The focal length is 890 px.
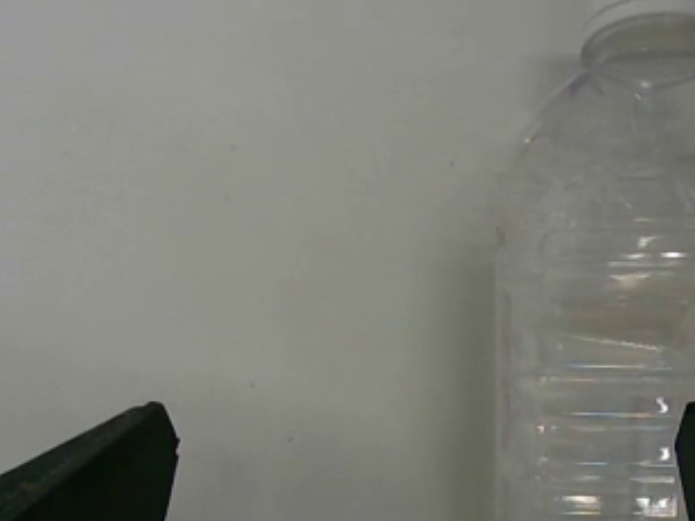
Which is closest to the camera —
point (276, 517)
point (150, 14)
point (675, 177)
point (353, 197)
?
point (675, 177)

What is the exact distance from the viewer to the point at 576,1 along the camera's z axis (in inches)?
11.17

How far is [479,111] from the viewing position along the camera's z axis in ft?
0.92

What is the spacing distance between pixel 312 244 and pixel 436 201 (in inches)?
1.63

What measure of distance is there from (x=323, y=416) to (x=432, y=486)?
0.04 m

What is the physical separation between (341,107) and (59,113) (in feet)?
0.33

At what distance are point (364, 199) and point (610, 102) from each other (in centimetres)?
9.4

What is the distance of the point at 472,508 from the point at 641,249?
0.10 m

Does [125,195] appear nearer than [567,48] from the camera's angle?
No

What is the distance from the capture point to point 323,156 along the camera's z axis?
11.44 inches

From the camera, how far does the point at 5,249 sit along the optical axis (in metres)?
0.31

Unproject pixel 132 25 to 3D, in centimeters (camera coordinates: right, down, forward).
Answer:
(-7.3, -8.0, 32.2)

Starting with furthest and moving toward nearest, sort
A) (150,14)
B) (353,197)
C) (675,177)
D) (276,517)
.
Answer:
(150,14) > (353,197) > (276,517) > (675,177)

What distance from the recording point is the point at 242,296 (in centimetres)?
28.4

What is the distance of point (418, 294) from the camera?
0.27 metres

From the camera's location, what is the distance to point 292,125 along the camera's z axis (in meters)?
0.30

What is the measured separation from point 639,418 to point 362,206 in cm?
11.7

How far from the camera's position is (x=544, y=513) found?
20.5 cm

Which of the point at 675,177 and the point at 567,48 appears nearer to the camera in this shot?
the point at 675,177

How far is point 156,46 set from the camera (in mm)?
317

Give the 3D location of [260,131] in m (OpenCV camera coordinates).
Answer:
(-0.027, -0.042, 0.299)

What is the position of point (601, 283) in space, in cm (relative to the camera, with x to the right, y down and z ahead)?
(5.9, 0.5, 20.0)

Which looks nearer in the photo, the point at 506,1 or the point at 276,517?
the point at 276,517
